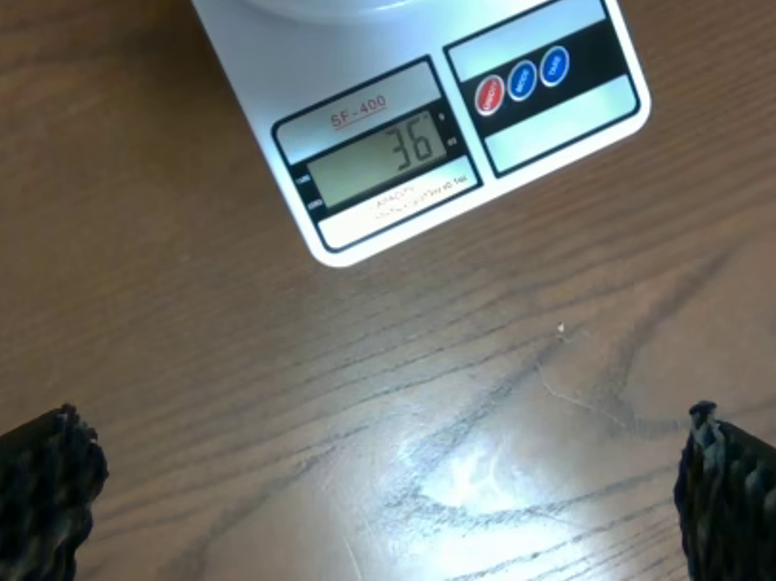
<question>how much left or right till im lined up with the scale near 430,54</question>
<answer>1.4 cm right</answer>
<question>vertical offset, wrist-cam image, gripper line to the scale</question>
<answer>3.0 cm up</answer>
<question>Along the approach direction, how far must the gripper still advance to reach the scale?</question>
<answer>17.4 cm</answer>
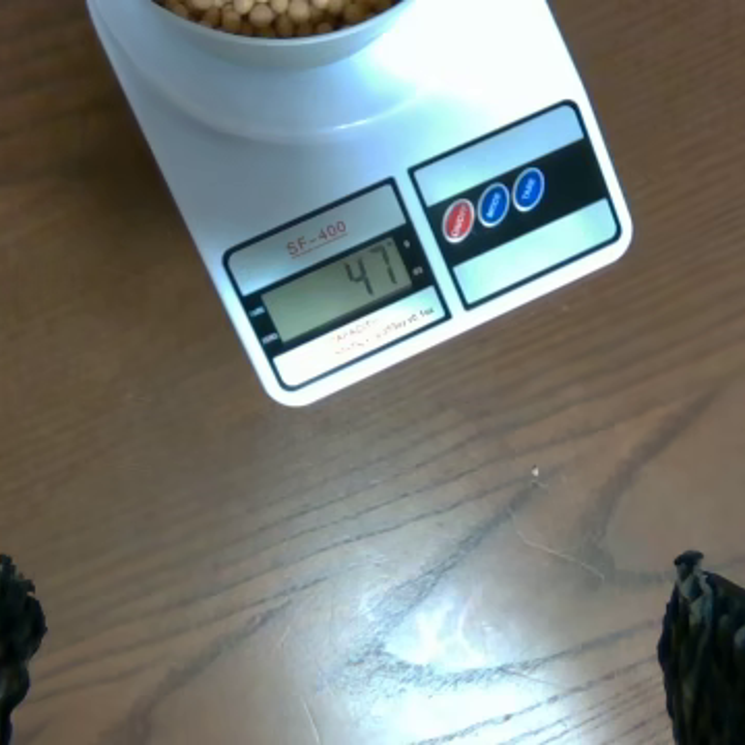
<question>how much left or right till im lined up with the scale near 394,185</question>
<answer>1.4 cm right</answer>
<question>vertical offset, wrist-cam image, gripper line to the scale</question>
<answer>2.7 cm up</answer>
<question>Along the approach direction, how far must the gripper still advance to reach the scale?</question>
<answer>17.4 cm</answer>
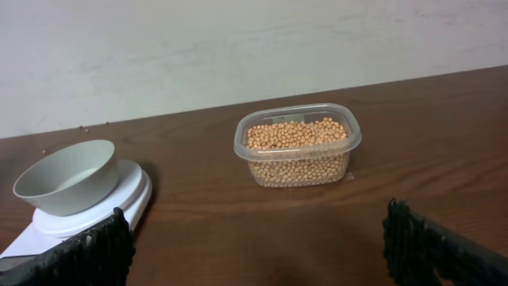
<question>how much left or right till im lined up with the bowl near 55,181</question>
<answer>28.0 cm left</answer>
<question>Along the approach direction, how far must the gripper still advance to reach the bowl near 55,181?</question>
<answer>23.3 cm</answer>
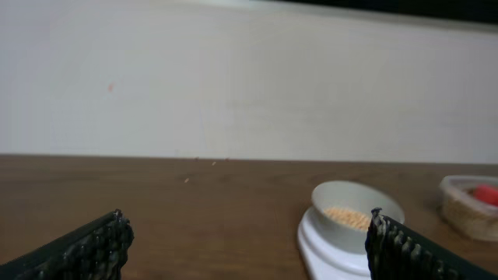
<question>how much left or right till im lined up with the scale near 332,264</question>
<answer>10.2 cm right</answer>
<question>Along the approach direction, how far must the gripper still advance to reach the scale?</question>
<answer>14.4 cm</answer>
